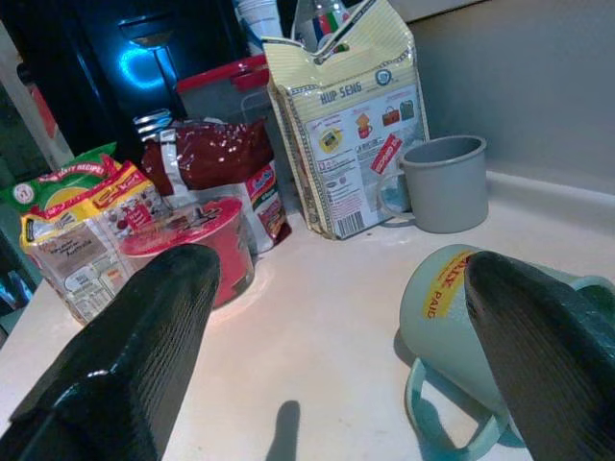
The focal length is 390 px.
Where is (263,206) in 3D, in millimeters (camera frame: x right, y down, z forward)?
(-57, -30, 483)

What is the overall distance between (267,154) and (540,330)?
44.7 centimetres

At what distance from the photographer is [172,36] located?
0.540m

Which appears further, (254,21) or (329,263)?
(254,21)

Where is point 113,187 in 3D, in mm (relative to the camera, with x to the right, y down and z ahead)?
(-232, -51, 461)

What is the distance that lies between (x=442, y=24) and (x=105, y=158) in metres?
0.422

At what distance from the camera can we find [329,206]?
44.4 centimetres

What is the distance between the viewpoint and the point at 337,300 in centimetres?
36.3

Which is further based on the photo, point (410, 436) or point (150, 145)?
point (150, 145)

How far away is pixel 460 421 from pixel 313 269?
23.1 centimetres

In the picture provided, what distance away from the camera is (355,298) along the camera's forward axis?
358mm

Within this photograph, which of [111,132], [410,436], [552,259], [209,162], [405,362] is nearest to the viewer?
[410,436]

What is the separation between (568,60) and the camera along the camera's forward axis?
305mm

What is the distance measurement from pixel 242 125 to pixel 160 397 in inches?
17.08

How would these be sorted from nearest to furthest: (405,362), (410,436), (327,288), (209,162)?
1. (410,436)
2. (405,362)
3. (327,288)
4. (209,162)

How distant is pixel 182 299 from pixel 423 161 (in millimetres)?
405

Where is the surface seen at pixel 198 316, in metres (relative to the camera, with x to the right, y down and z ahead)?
(-0.025, 0.019, 0.088)

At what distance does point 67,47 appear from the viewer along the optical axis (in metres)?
0.499

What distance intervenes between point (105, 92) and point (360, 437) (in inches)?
20.84

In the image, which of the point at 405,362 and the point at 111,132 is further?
the point at 111,132

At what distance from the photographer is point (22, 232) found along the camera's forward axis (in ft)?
1.343

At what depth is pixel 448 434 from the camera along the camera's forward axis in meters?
0.217

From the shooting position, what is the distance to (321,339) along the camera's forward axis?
0.319m
